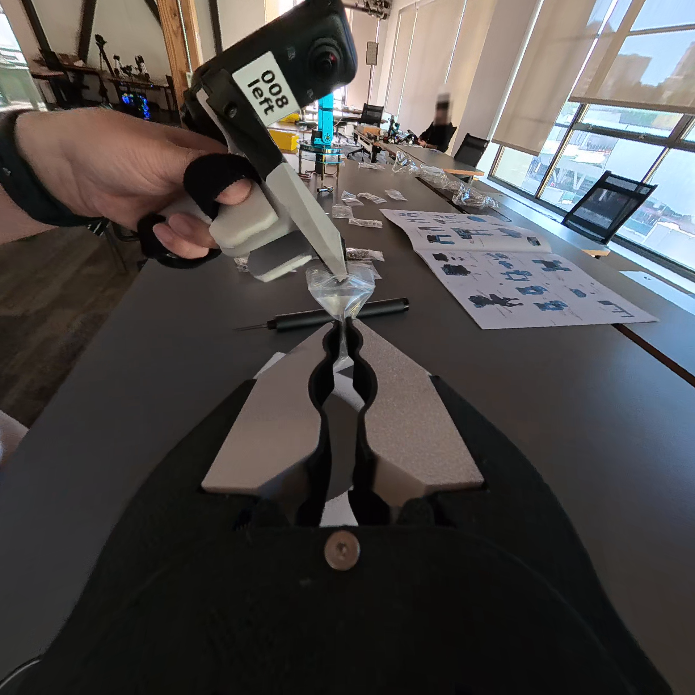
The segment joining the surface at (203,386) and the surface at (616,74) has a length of four hundred ninety-five centimetres.
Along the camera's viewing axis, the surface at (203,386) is twenty-three centimetres out.
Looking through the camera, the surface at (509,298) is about forty centimetres away.
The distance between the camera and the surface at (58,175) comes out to eighteen centimetres.
